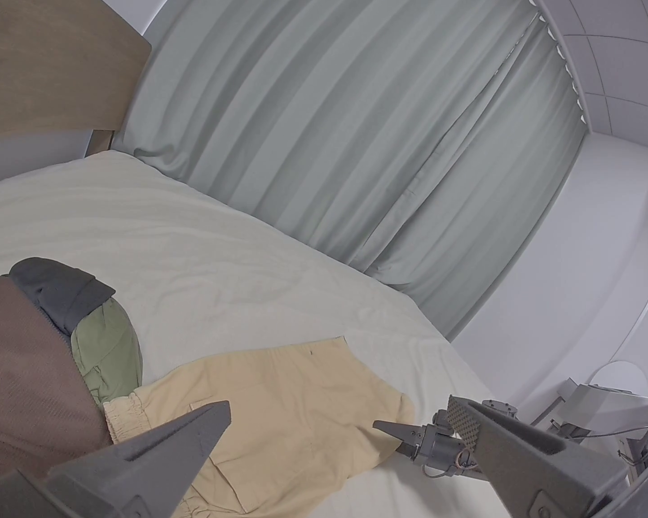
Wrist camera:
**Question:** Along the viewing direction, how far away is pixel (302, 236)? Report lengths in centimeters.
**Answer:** 126.5 centimeters, roughly.

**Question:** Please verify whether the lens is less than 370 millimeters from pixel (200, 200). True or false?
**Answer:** False

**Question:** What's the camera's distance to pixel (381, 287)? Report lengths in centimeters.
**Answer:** Its depth is about 138.5 centimeters.

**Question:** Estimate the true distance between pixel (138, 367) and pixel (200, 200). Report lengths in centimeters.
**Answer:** Estimated: 81.0 centimeters.

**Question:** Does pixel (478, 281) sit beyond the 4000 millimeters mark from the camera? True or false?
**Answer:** False

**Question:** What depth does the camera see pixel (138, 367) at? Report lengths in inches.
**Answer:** Close to 8.4 inches.

